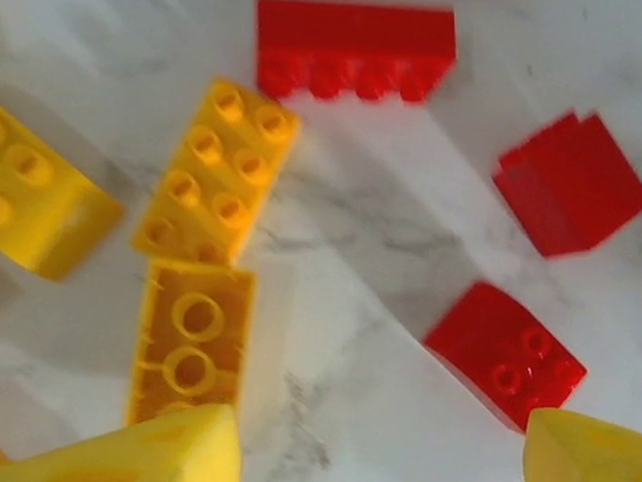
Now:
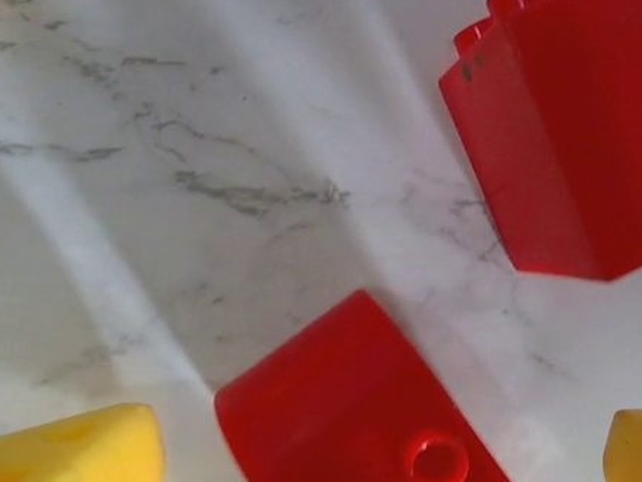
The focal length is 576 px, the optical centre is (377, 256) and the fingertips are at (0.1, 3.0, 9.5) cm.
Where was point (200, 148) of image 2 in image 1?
[392, 229]
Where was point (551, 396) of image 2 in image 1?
[573, 316]
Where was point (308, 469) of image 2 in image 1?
[482, 355]
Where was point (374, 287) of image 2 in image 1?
[481, 278]
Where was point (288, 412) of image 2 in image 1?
[463, 336]
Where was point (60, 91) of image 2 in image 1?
[328, 214]
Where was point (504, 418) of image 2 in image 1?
[554, 331]
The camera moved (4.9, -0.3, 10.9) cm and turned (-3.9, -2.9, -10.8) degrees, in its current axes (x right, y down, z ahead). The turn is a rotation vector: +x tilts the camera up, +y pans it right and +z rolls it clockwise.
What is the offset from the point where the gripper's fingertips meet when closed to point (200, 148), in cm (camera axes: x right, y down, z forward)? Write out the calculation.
In image 1: (392, 229)
Lens distortion: small
With the camera's turn undone = (392, 229) rotated by (3.9, 2.9, 10.8) degrees = (430, 196)
Disparity in x = 430 − 200 = 230 px
Pixels from centre = 430 − 377 = 53 px
Depth = (focal length × move right − pixels from centre × move ahead) ÷ disparity = (576 × 4.9 − 53 × 10.9) ÷ 230 = (2822.4 − 577.7) ÷ 230 = 2244.7 ÷ 230 = 9.8 cm
Right of the camera = (x − centre x) × depth ÷ focal length = (200 − 377) × 9.8 ÷ 576 = -3.0 cm
Down from the camera = (y − centre y) × depth ÷ focal length = (148 − 256) × 9.8 ÷ 576 = -1.8 cm
From the fingertips = (right, down, depth) − fingertips = (-3.0, -1.8, 9.8) − (0.1, 3.0, 9.5) = (-3.1, -4.8, 0.3) cm
Is that point where the fingertips would close? no
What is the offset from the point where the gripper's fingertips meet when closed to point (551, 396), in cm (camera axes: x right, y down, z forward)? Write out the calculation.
In image 1: (573, 316)
Lens distortion: small
With the camera's turn undone = (573, 316) rotated by (3.9, 2.9, 10.8) degrees = (593, 316)
Disparity in y = 316 − 396 = -80 px
Pixels from centre = 316 − 256 = 60 px
Depth = (focal length × move down − pixels from centre × move ahead) ÷ disparity = (576 × (-0.3) − 60 × 10.9) ÷ (-80) = (-172.8 − 654) ÷ (-80) = -826.8 ÷ (-80) = 10.3 cm
Right of the camera = (x − centre x) × depth ÷ focal length = (551 − 377) × 10.3 ÷ 576 = 3.1 cm
Down from the camera = (y − centre y) × depth ÷ focal length = (396 − 256) × 10.3 ÷ 576 = 2.5 cm
From the fingertips = (right, down, depth) − fingertips = (3.1, 2.5, 10.3) − (0.1, 3.0, 9.5) = (3.0, -0.5, 0.8) cm
Is that point where the fingertips would close? maybe
